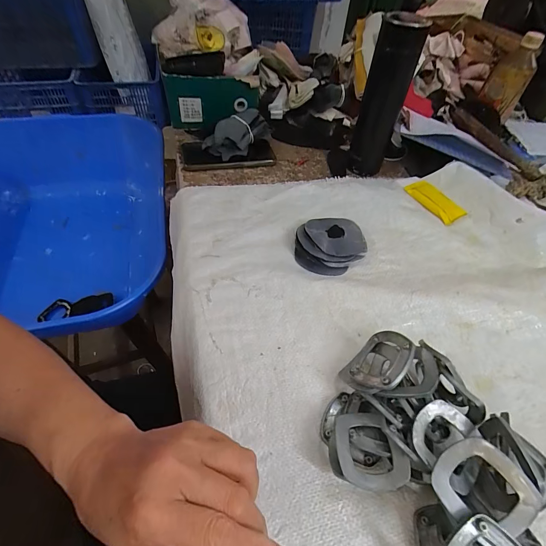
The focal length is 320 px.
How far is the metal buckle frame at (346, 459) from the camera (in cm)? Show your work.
Edge pixels: (329, 459), (409, 459)
Physical size ≈ 6.7 cm
Apparent size = 409 − 329 = 80 px
Depth = focal length × physical size / apparent size = 320 × 6.7 / 80 = 26.8 cm
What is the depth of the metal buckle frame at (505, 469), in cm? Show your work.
Edge pixels: (444, 451), (524, 531)
Physical size ≈ 8.2 cm
Apparent size = √((524 − 444)² + (531 − 451)²) = 113 px
Depth = focal length × physical size / apparent size = 320 × 8.2 / 113 = 23.2 cm
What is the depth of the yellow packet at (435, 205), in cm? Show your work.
Edge pixels: (411, 183), (457, 219)
Physical size ≈ 9.9 cm
Apparent size = √((457 − 411)² + (219 − 183)²) = 58 px
Depth = focal length × physical size / apparent size = 320 × 9.9 / 58 = 54.6 cm
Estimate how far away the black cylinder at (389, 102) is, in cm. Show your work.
Edge pixels: (409, 12), (366, 176)
Physical size ≈ 27.9 cm
Apparent size = √((409 − 366)² + (176 − 12)²) = 170 px
Depth = focal length × physical size / apparent size = 320 × 27.9 / 170 = 52.5 cm
